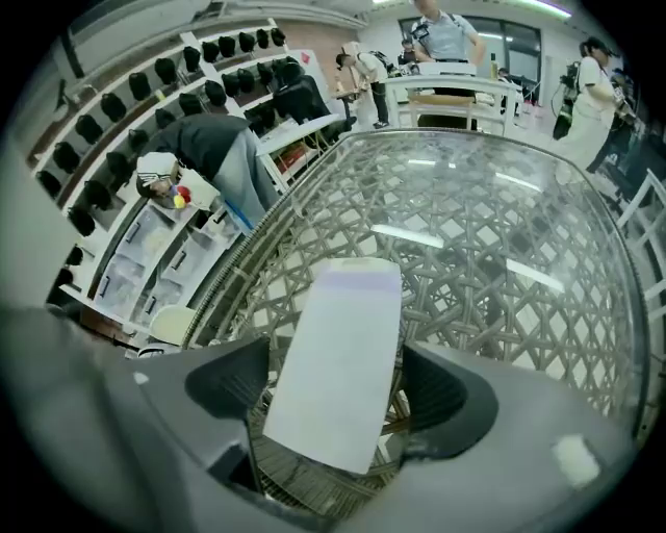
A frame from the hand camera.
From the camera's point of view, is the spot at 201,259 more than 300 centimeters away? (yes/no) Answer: No.
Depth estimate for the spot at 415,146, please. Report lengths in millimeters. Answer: About 263 millimeters.
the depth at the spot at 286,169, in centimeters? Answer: About 170 centimeters.
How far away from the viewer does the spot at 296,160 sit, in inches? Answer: About 69 inches.
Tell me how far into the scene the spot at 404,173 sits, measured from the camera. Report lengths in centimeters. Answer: About 23 centimeters.
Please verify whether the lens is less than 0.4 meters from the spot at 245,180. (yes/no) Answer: No.
